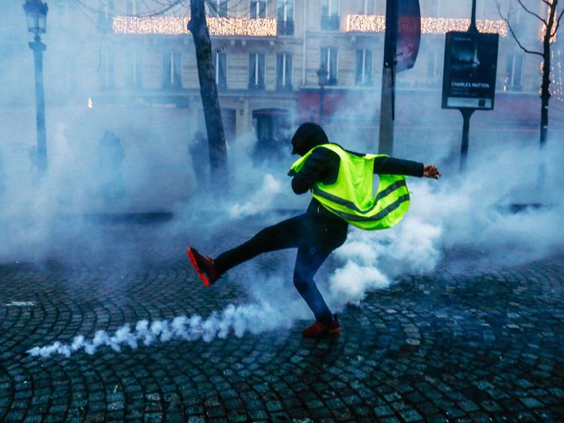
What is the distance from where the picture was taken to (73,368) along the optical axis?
274 centimetres

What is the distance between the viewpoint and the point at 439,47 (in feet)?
57.9

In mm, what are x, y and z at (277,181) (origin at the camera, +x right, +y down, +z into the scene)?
(-104, -626, 10568)

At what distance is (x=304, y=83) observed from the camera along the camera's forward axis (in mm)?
20168

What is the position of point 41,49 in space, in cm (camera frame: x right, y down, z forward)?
(-399, -269, 834)

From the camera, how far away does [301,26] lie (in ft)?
65.7

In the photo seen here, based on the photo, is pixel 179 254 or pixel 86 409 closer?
pixel 86 409

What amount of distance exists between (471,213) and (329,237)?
4.16 meters

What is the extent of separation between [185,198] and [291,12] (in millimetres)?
12703

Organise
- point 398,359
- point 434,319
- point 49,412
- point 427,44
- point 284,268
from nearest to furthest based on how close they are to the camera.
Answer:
point 49,412
point 398,359
point 434,319
point 284,268
point 427,44

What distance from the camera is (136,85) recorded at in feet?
58.9

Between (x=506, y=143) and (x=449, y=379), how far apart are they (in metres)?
16.9

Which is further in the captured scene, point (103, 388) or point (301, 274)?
point (301, 274)

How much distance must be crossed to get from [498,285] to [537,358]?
1.52m

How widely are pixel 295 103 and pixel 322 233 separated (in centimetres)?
1771

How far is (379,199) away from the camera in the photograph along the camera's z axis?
3191 millimetres

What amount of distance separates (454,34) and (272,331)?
22.8 feet

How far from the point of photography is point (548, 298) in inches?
157

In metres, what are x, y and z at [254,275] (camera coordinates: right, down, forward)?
(-0.25, 0.59, 4.70)

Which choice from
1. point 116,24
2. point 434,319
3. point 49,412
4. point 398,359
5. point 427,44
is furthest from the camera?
point 427,44

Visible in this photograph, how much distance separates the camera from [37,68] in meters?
8.44

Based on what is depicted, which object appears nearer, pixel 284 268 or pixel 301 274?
pixel 301 274

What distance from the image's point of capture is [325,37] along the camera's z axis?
19875mm
